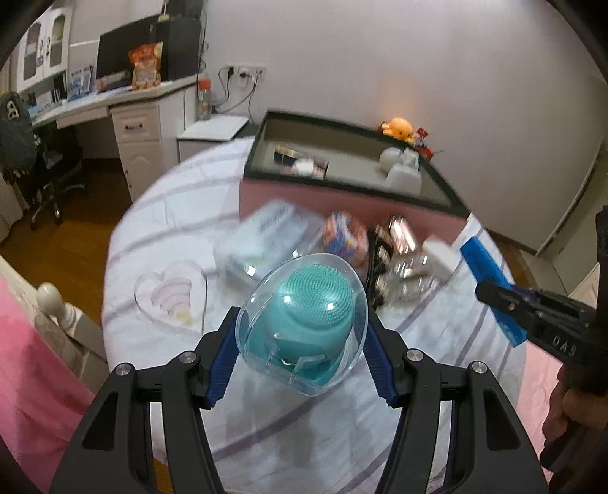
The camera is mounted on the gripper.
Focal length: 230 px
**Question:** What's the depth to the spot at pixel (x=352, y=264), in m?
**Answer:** The camera is 0.211 metres from the spot at pixel (x=352, y=264).

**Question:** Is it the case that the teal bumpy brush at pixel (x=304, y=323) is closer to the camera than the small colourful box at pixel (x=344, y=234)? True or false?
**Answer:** true

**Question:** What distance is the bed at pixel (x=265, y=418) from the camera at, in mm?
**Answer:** 117 millimetres from the camera.

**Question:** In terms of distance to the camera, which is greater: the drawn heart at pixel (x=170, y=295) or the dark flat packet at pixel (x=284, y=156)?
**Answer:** The dark flat packet is more distant.

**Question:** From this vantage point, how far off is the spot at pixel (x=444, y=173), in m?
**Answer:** I'd say 1.426 metres.

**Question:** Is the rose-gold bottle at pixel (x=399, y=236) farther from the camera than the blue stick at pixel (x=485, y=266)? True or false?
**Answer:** true

